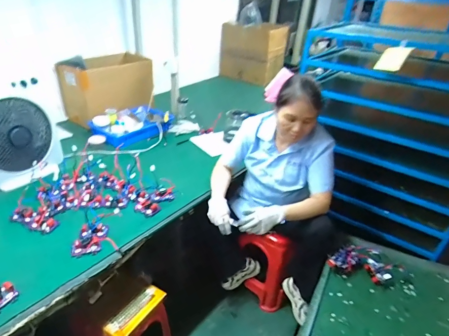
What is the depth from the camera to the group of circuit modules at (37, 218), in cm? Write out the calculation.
Edge pixels: (16, 208), (56, 228)
Actual size across the line of sight ≈ 16.6 cm
Apparent size = √((56 - 16)² + (228 - 208)²) = 45 px
Focal length ≈ 320 px
Depth = focal length × actual size / apparent size = 320 × 16.6 / 45 = 118.0 cm
